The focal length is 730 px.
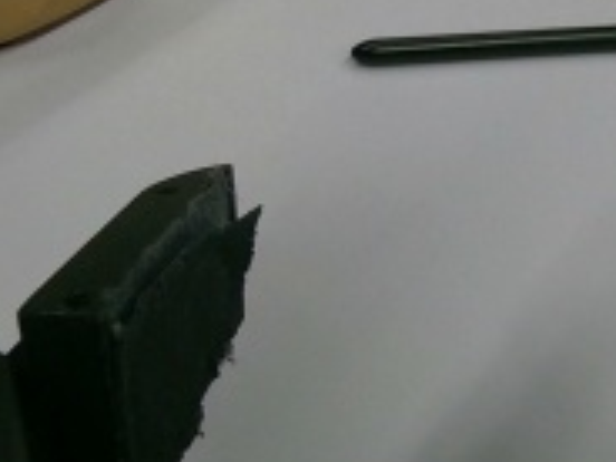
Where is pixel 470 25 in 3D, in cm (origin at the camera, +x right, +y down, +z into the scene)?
(5.0, -6.3, 21.2)

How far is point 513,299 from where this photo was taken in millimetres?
165

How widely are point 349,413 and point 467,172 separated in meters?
0.068

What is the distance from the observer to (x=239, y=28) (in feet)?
0.727

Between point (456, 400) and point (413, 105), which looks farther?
point (413, 105)

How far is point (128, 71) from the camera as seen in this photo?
216mm

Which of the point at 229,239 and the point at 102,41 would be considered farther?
the point at 102,41

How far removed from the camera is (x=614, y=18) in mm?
208

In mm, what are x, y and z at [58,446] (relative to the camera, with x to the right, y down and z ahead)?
(-22, 20, 74)

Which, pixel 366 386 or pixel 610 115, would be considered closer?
pixel 366 386

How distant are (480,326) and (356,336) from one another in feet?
0.092

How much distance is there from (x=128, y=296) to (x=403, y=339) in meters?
0.100

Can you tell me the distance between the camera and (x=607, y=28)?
20.0cm

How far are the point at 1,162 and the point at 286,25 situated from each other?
86 millimetres

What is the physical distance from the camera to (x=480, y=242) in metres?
0.173

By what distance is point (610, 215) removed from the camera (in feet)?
0.567

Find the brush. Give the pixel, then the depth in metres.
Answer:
[600, 35], 0.199 metres

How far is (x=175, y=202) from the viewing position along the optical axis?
89 mm
